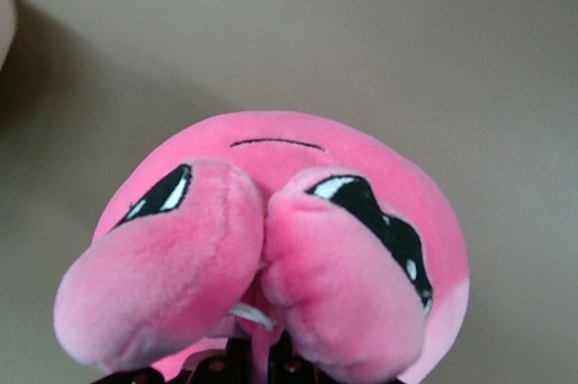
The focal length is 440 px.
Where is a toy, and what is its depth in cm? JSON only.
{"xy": [263, 224], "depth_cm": 12.0}
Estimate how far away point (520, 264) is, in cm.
41.8
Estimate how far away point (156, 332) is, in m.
0.095
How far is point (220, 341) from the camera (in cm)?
13.3
